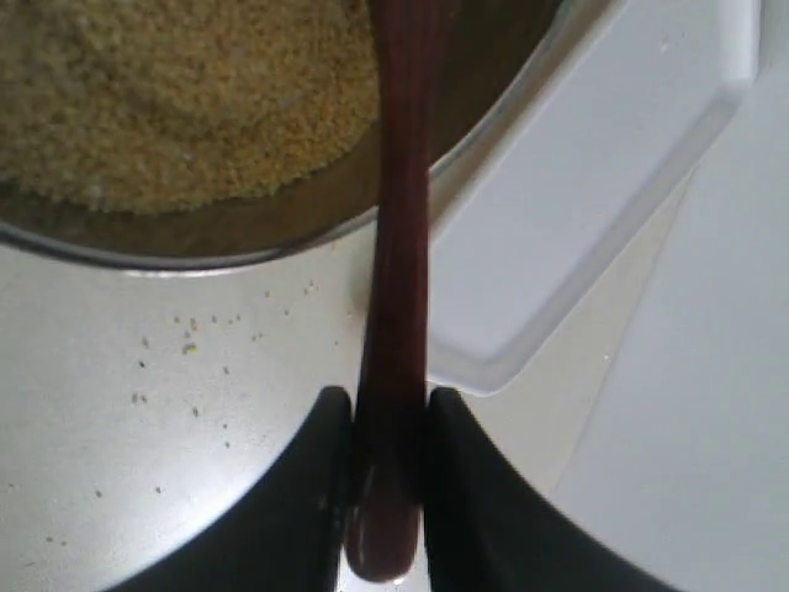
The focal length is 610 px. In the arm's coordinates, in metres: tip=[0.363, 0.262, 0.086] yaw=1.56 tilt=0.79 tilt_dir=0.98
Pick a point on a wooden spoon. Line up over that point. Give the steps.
Wooden spoon: pixel (409, 27)
Where the gripper would land: (178, 207)
Error right in the image ~ 0.026 m
Error up in the image ~ 0.064 m
Image right, in the arm's axes = (cos(yaw), sin(yaw)) = (cos(1.56), sin(1.56)) = (0.011, 1.000)
Image up, in the arm's axes = (-sin(yaw), cos(yaw)) = (-1.000, 0.011)
Move = error right * image right + error up * image up = 0.026 * (0.011, 1.000) + 0.064 * (-1.000, 0.011) = (-0.064, 0.027) m
Target = tip + move = (0.363, 0.262) + (-0.064, 0.027) = (0.299, 0.289) m
Distance to move = sqrt((-0.064)**2 + 0.027**2) = 0.069 m
Lined up before moving (within 0.02 m)? 0.069 >= 0.02, so no
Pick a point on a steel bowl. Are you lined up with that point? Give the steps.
Steel bowl: pixel (231, 233)
Where the gripper would land: (178, 207)
Error right in the image ~ -0.010 m (measured parallel to the ground, though from here the point appears right of the landing spot)
Error up in the image ~ 0.036 m (measured parallel to the ground, though from here the point appears below the landing spot)
Image right, in the arm's axes = (cos(yaw), sin(yaw)) = (cos(1.56), sin(1.56)) = (0.011, 1.000)
Image up, in the arm's axes = (-sin(yaw), cos(yaw)) = (-1.000, 0.011)
Move = error right * image right + error up * image up = -0.010 * (0.011, 1.000) + 0.036 * (-1.000, 0.011) = (-0.036, -0.010) m
Target = tip + move = (0.363, 0.262) + (-0.036, -0.010) = (0.327, 0.252) m
Distance to move = sqrt((-0.036)**2 + (-0.010)**2) = 0.037 m
Lined up (within 0.02 m)? 0.037 >= 0.02, so no
